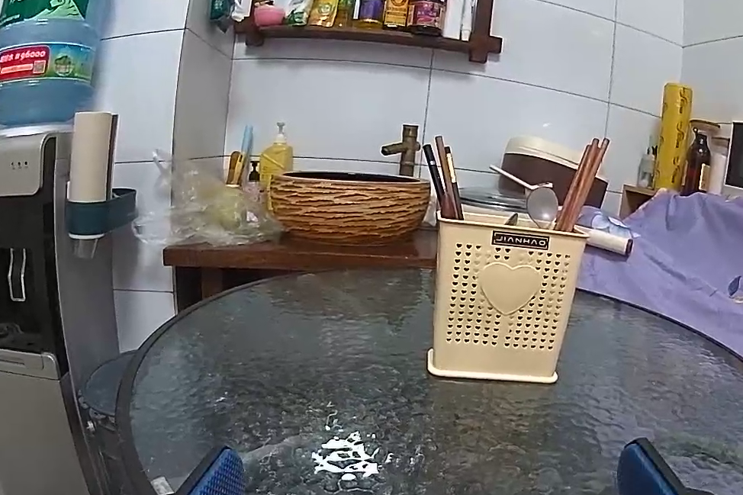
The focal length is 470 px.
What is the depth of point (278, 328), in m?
0.540
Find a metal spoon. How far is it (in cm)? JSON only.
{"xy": [541, 202], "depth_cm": 47.0}
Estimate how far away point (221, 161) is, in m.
1.225
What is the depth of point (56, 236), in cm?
64.6
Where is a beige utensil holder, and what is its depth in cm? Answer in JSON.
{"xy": [507, 281], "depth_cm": 43.1}
